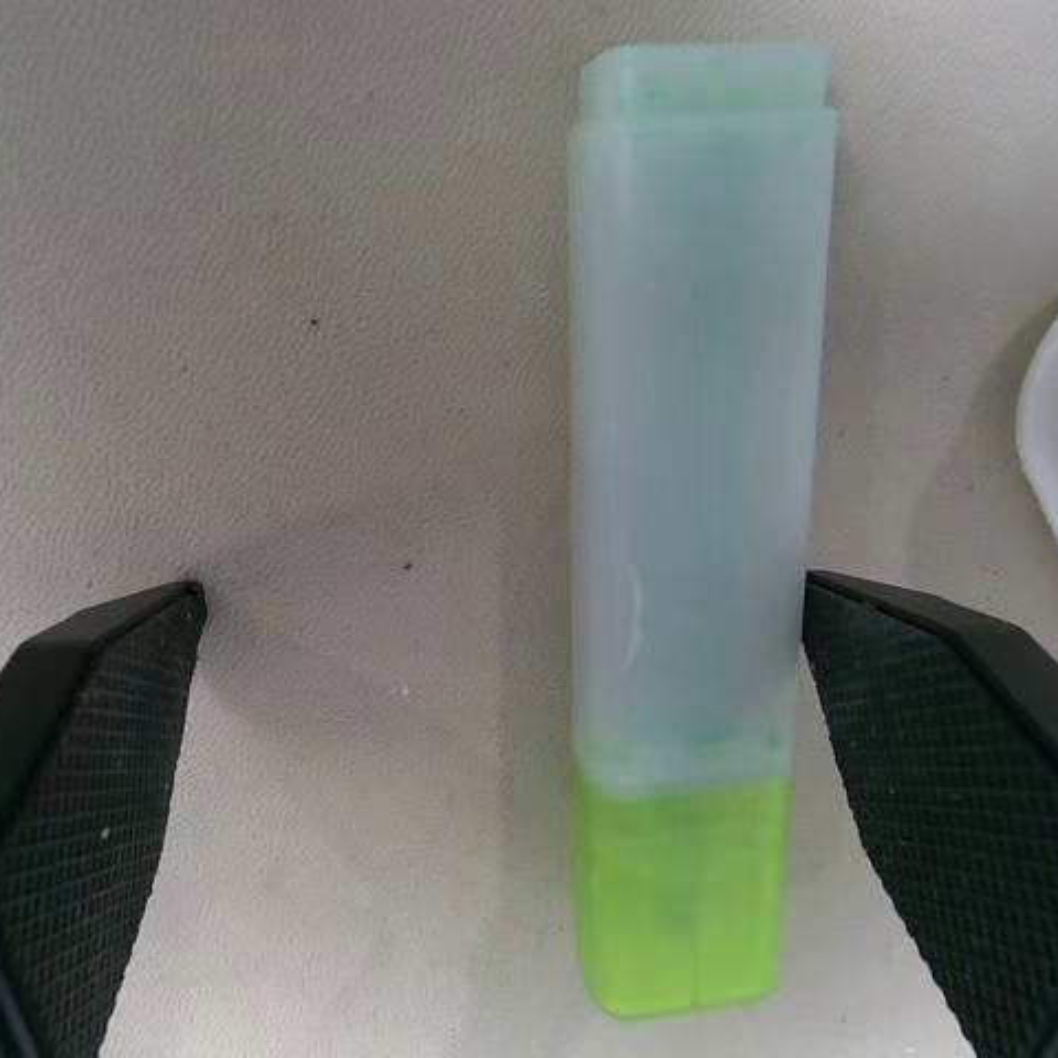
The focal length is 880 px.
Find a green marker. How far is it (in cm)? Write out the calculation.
Location: (702, 660)
Opposite edges: (703, 47), (703, 1008)
Apparent span = 1008 - 47 = 961 px
Real span ≈ 10.3 cm
Distance = focal length · real span / apparent span = 880 · 10.3 / 961 = 9.4 cm
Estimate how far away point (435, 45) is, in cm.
8.1
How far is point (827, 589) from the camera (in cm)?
8.7
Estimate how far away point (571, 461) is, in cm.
9.4
